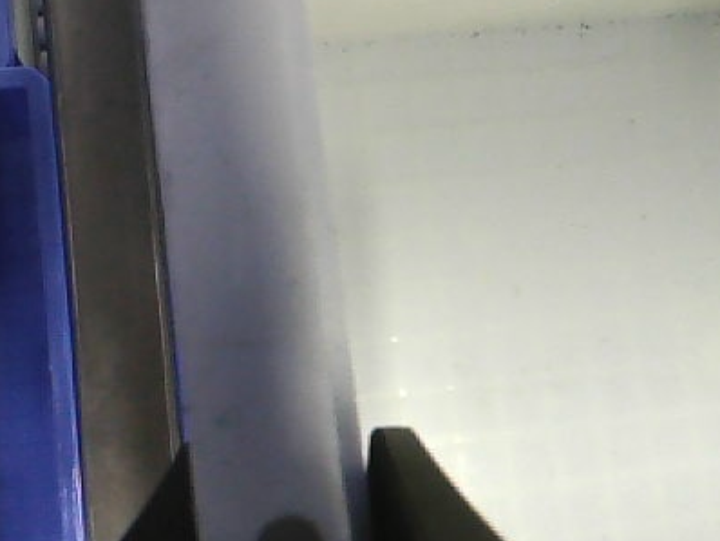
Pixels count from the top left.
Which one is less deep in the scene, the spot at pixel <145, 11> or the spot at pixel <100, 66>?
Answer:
Should be the spot at pixel <145, 11>.
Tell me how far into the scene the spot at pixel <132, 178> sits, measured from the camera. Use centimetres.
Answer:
Close to 34.4 centimetres.
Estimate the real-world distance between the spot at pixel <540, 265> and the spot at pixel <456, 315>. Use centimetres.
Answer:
About 3.5 centimetres apart.
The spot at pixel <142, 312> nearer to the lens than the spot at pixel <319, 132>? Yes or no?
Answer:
no
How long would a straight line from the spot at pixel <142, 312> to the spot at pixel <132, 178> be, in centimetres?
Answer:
Around 5.3 centimetres.
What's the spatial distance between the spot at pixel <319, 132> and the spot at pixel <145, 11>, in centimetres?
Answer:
That's roughly 2.3 centimetres.
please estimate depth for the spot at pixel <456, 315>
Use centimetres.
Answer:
Roughly 31.1 centimetres from the viewpoint.
